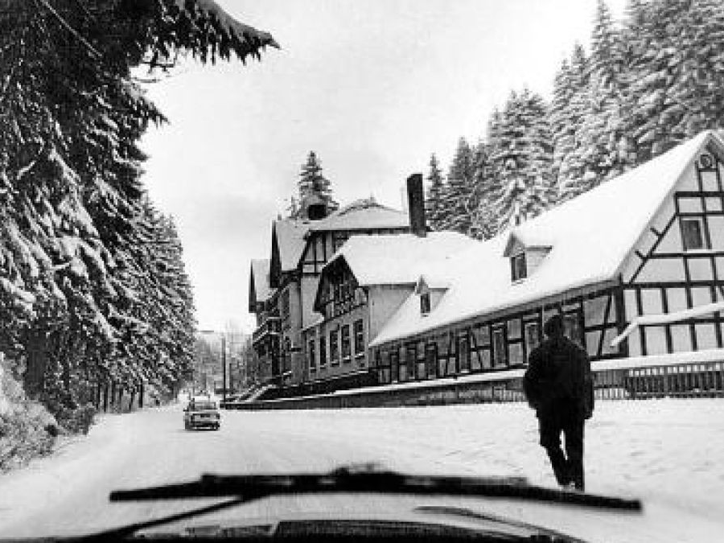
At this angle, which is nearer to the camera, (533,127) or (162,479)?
(533,127)

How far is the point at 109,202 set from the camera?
26.1 feet

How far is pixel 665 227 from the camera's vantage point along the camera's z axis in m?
4.42

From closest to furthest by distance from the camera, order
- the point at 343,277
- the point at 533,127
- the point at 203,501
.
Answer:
the point at 203,501, the point at 533,127, the point at 343,277

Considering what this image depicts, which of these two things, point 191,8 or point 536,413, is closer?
point 191,8

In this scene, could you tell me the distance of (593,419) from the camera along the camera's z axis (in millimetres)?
6031

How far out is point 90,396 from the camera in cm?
1841

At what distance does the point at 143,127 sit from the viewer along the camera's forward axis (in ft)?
14.3

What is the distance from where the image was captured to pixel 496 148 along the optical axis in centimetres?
429

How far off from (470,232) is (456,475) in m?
3.06

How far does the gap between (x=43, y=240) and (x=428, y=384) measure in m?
6.06

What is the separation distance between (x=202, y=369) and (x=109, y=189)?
3.08 metres

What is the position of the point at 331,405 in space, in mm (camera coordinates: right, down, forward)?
(-884, 3950, 20734)

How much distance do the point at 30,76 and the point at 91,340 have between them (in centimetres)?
742

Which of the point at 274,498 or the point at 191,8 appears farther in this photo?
the point at 191,8

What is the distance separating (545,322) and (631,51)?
2.95 m

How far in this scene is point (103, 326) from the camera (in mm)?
11935

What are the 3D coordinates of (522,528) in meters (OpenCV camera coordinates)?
(0.47, 0.76, 2.04)

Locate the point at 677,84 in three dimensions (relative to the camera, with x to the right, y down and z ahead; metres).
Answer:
(1.49, -0.88, 3.24)

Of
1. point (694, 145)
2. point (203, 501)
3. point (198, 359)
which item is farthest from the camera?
point (198, 359)

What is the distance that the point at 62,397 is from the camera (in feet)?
48.2

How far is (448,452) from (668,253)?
4877 millimetres

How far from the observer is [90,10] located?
4992 millimetres
